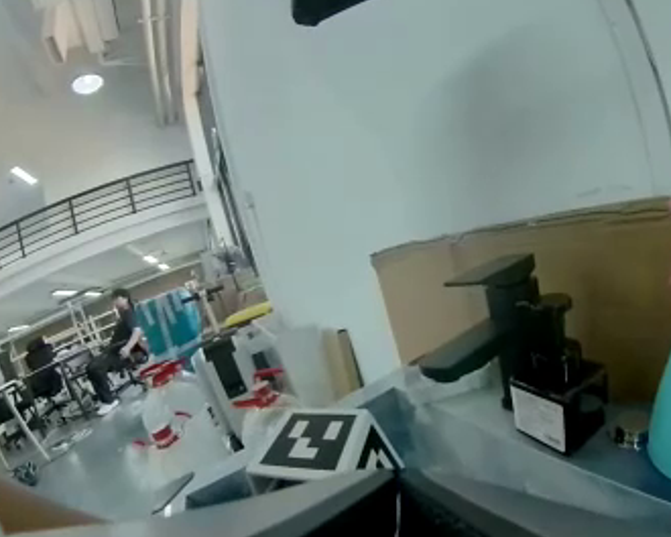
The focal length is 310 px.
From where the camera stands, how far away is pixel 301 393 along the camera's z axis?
1191 mm

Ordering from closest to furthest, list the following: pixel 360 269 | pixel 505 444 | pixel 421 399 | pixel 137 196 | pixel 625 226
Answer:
pixel 625 226
pixel 505 444
pixel 421 399
pixel 360 269
pixel 137 196

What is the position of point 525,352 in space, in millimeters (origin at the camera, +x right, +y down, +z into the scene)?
(170, 73, 233)

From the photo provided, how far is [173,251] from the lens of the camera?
216.46 inches

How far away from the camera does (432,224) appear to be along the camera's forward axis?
0.519 meters

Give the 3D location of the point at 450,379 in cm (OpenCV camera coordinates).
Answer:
(8.9, 8.7, 21.9)

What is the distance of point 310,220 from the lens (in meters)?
1.069

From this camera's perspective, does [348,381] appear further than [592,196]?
Yes

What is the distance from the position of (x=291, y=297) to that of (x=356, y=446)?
4.942ft

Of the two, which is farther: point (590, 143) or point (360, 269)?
point (360, 269)

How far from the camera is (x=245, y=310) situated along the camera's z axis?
240.3 cm

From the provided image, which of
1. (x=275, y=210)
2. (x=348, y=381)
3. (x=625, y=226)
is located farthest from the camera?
(x=275, y=210)

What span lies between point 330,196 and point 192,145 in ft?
15.871

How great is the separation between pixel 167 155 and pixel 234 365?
5.116 m

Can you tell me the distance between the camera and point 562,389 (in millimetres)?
189

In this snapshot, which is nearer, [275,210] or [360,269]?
[360,269]

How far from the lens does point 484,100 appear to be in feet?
1.187

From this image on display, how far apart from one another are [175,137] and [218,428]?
5.352 meters

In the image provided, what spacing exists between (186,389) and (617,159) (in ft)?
4.695

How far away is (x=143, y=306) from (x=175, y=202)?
3.677 meters

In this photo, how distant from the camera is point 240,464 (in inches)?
14.56

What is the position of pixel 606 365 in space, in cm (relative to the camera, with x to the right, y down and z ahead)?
(29.3, 9.7, 23.9)

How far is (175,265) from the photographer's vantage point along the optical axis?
18.254ft
